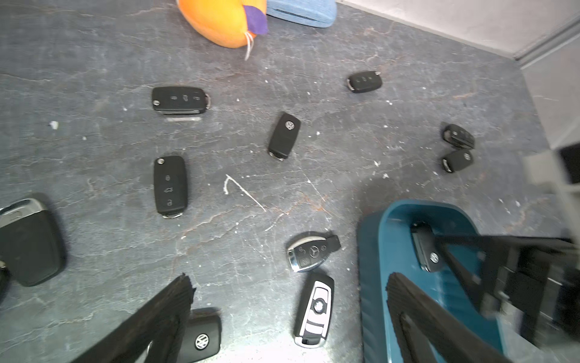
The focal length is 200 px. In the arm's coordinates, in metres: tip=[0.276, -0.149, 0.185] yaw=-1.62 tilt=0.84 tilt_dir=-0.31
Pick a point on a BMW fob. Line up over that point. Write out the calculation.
BMW fob: at (315, 309)
Spot straight below the gripper: (251, 264)
Gap right in the picture ≈ 0.076 m
Gap up in the picture ≈ -0.046 m
Picture right, in the arm's axes = (cos(yaw), sin(yaw)) = (cos(-1.62), sin(-1.62)) = (-0.049, -0.999)
Picture up, in the arm's axes = (-sin(yaw), cos(yaw)) = (0.999, -0.049)
Move = gap right * picture right + gap up * picture up = 0.076 * (-0.049, -0.999) + (-0.046) * (0.999, -0.049) = (-0.050, -0.074) m
Goal = tip + move = (0.276, -0.149) + (-0.050, -0.074) = (0.226, -0.223) m
Distance to move = sqrt((-0.050)^2 + (-0.074)^2) = 0.089 m
Lined up to begin with (within 0.02 m)? 0.089 >= 0.02, so no
